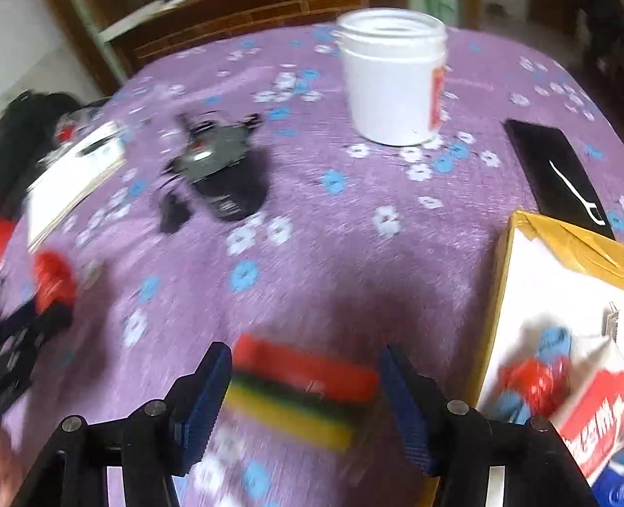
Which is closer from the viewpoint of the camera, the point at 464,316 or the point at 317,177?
the point at 464,316

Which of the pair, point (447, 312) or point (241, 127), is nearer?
point (447, 312)

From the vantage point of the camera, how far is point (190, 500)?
125 millimetres

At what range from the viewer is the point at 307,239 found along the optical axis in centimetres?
20.3

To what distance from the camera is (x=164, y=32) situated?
866 mm

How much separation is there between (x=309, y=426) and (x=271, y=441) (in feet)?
0.076

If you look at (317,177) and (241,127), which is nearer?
(241,127)

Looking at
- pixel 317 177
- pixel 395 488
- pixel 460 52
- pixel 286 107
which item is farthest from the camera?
pixel 460 52

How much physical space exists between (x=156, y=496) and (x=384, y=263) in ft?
0.556

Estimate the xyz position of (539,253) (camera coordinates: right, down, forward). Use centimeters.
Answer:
(14.0, -0.2, 14.8)

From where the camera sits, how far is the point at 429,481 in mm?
116

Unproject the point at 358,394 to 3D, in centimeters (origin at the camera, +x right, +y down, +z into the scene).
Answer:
(2.5, 7.4, 14.8)

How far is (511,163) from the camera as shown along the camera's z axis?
0.216 metres

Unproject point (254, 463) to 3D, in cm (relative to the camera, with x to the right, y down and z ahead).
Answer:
(-3.1, 11.6, 13.7)

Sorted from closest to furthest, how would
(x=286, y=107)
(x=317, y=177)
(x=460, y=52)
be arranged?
(x=317, y=177), (x=286, y=107), (x=460, y=52)

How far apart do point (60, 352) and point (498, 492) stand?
1.101 feet

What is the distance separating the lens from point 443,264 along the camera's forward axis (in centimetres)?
17.9

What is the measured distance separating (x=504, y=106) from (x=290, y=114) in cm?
23.9

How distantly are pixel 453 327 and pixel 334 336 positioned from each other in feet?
0.230

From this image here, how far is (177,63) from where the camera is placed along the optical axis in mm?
472

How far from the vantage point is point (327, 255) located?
195 millimetres

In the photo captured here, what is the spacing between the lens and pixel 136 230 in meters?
0.245

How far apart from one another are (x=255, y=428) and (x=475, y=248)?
0.577 ft
